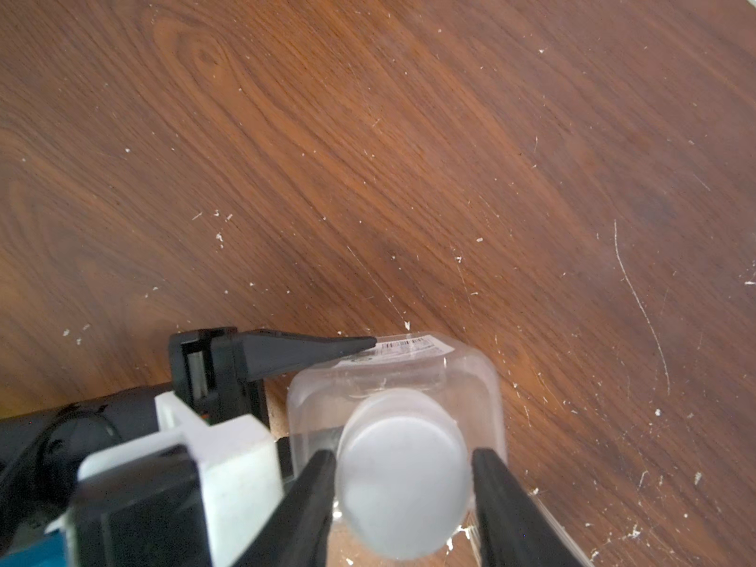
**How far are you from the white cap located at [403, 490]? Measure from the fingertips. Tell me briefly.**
Straight-line range from the fingertips to the white cap located at [403, 490]: 0.008 m.

